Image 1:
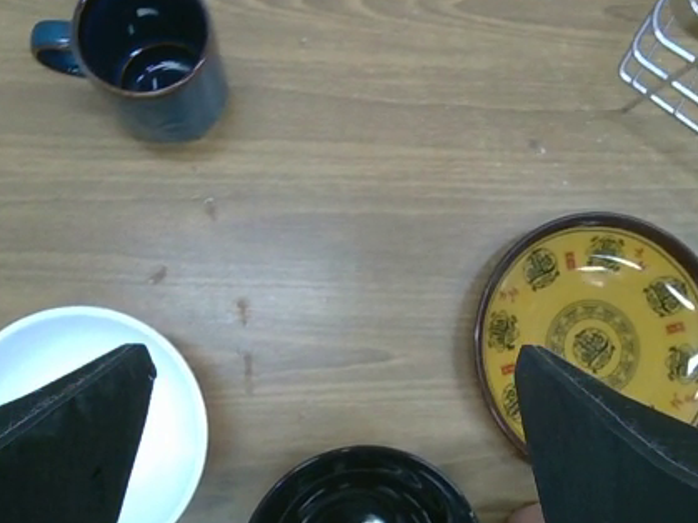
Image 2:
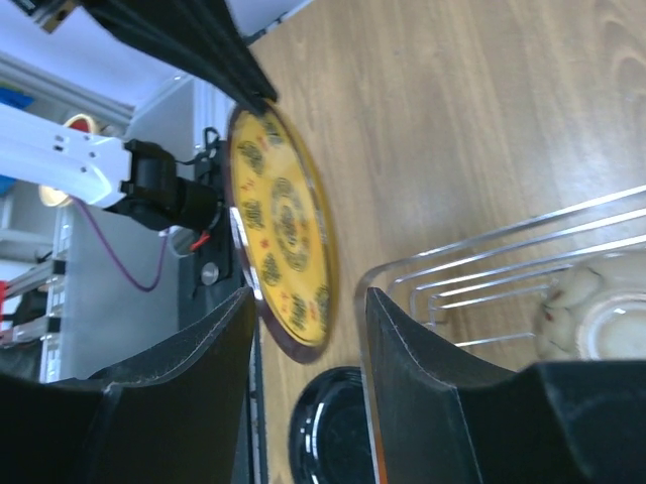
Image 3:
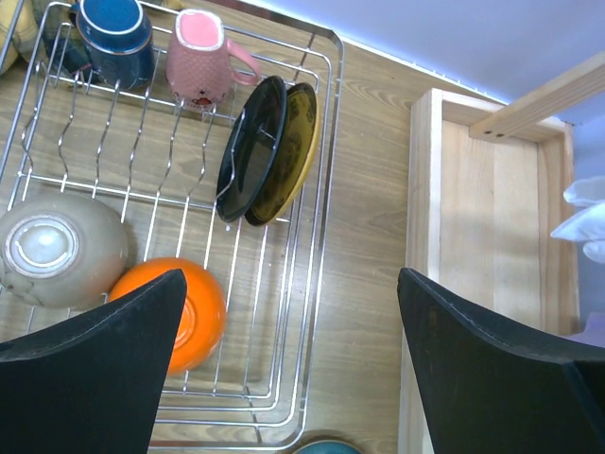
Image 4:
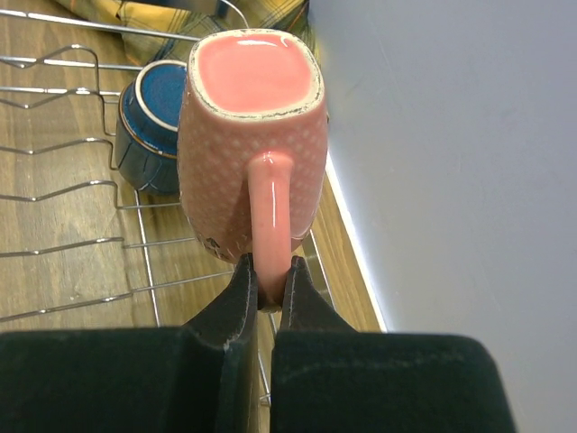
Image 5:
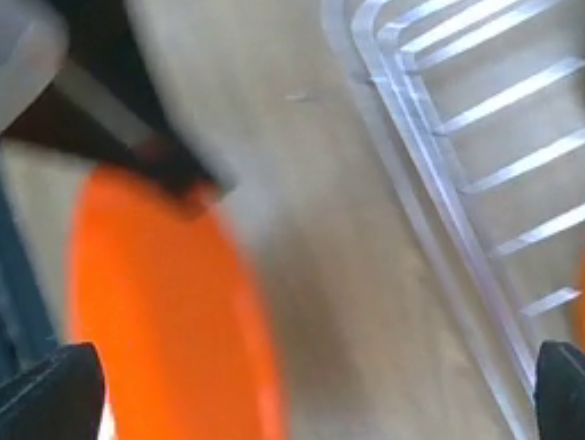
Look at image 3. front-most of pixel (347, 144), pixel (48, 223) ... Pixel (48, 223)
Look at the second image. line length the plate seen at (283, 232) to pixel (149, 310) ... 0.44 m
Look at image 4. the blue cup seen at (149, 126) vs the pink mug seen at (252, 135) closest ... The pink mug
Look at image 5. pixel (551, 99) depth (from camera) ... 0.41 m
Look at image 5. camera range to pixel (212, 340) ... 0.27 m
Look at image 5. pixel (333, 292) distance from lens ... 0.43 m
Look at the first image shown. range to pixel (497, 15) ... 0.40 m
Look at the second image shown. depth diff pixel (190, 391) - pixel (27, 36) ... -0.51 m
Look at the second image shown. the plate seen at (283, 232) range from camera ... 0.25 m
